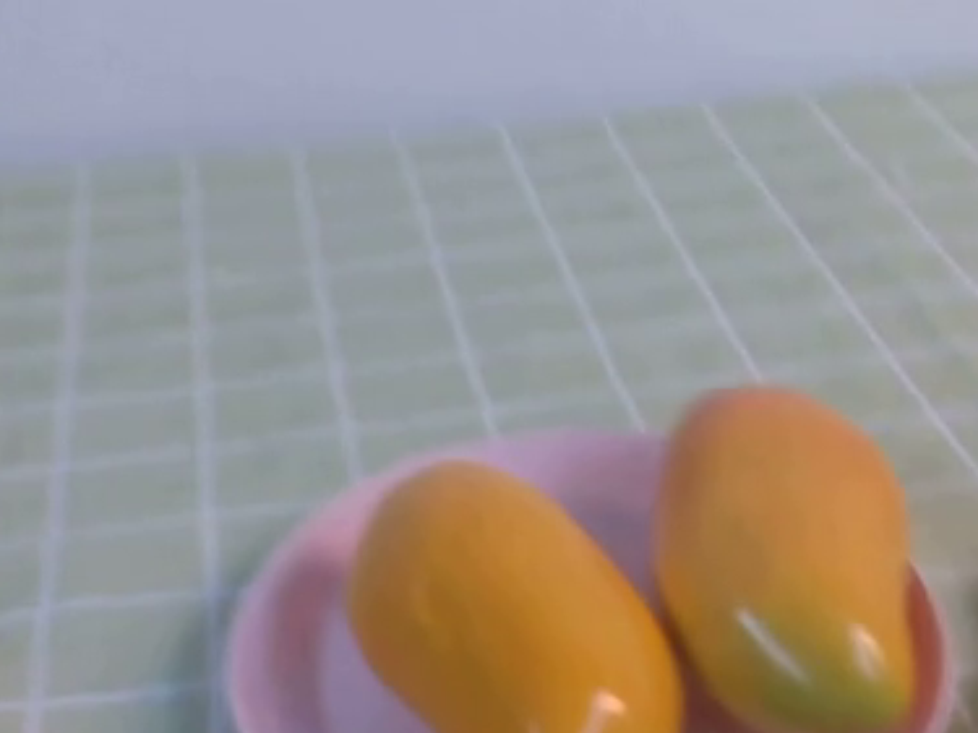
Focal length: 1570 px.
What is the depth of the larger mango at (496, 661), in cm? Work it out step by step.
Actual span: about 6.0 cm
Edges: (428, 725), (607, 557)
Span in the image = sqrt((607 - 428)^2 + (725 - 557)^2) = 245 px
Depth = focal length * actual span / span in the image = 1570 * 6.0 / 245 = 38.4 cm
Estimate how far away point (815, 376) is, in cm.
54.9
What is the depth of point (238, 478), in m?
0.52
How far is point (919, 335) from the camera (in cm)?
56.9
